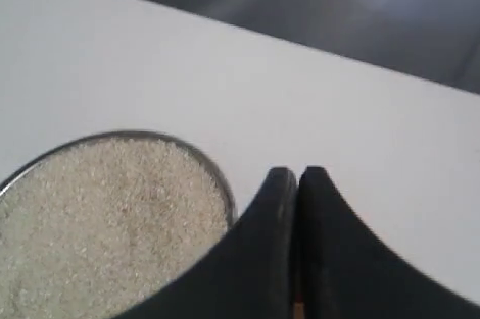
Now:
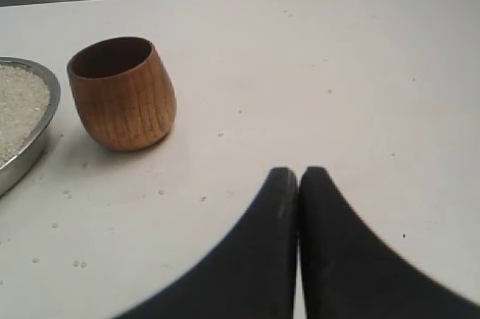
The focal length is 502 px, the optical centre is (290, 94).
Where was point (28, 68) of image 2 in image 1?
[212, 173]
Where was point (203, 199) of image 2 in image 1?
out of view
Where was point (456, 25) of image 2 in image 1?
out of view
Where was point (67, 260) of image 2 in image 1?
out of view
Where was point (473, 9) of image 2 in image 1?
out of view
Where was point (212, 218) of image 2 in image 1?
out of view
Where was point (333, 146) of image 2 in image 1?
out of view
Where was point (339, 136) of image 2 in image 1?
out of view
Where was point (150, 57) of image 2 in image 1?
hidden
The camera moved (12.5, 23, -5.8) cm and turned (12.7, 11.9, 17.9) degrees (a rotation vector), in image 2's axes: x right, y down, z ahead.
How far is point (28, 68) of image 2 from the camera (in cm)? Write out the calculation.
Same point in image 1: (212, 173)
Lens distortion: small
With the camera's turn undone = (212, 173) rotated by (-12.7, -11.9, -17.9) degrees = (143, 340)
Disparity in y = 340 - 68 = 272 px
Pixels from centre = 340 - 94 = 246 px
Depth = (focal length × move down - pixels from centre × move ahead) / disparity = (502 × 23 - 246 × (-5.8)) / 272 = (11546 - (-1426.8)) / 272 = 12972.8 / 272 = 47.7 cm
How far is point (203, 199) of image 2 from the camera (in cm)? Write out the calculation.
Same point in image 1: out of view, so can't triangulate
Depth by eye ≈ 36.7 cm
